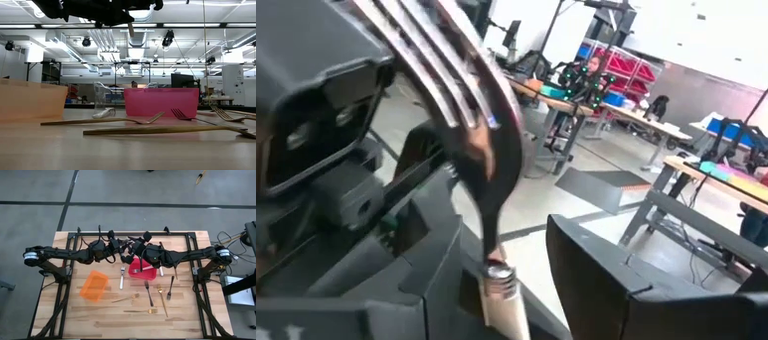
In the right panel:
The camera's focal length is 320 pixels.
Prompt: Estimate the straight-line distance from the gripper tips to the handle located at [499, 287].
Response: ~0.023m

